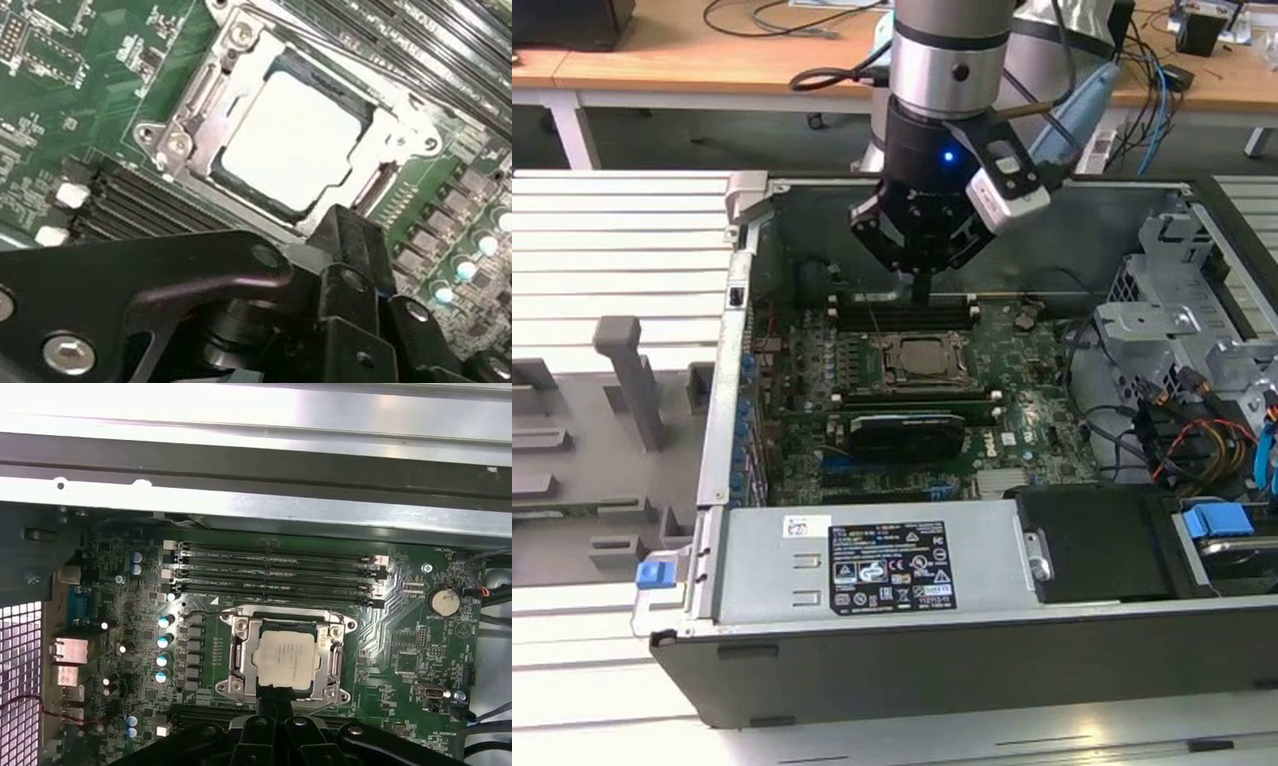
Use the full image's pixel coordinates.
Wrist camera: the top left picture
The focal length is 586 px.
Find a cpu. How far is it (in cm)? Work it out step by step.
Pixel: (294, 143)
Endpoints: (246, 114), (342, 177)
Span in pixels = sqrt((342 - 246)^2 + (177 - 114)^2) = 115 px
Physical span ≈ 4.4 cm
Depth = focal length * physical span / span in pixels = 586 * 4.4 / 115 = 22.4 cm
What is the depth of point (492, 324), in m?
0.28
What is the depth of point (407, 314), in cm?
12.4
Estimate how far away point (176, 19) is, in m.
0.20
